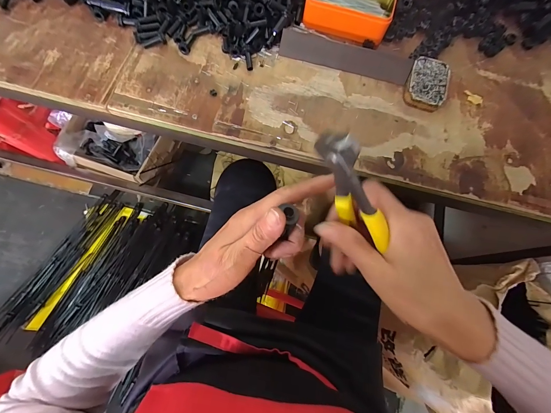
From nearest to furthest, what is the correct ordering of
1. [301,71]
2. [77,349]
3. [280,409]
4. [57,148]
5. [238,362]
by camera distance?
[280,409] < [77,349] < [238,362] < [301,71] < [57,148]

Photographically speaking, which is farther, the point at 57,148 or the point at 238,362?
the point at 57,148

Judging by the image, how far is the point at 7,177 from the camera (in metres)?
1.076

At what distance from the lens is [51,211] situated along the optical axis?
1.064 metres

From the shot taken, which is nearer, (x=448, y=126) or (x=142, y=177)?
(x=448, y=126)

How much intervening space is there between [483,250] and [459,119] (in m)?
0.521

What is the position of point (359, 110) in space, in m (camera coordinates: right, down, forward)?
(0.135, -0.155, 0.435)

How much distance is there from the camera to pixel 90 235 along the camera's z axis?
1029mm

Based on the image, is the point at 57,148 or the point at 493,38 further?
the point at 57,148

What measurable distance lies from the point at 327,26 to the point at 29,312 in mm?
1258

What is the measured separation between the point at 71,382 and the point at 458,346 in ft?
1.149

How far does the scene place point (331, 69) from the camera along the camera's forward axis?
0.452 meters

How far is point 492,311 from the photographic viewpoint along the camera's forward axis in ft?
0.715

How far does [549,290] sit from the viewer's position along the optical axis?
0.563 metres

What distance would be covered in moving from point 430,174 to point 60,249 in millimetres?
1213

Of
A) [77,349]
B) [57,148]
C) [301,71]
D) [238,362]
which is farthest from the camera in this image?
[57,148]

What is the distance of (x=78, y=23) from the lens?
0.447 meters

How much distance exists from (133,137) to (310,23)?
0.755m

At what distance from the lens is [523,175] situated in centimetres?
41.0

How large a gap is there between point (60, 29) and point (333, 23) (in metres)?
0.453

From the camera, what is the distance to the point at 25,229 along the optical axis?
3.409ft

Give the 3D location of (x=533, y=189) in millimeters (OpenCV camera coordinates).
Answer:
(384, -25, 402)

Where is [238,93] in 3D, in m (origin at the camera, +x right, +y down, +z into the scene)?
(-0.058, -0.180, 0.429)
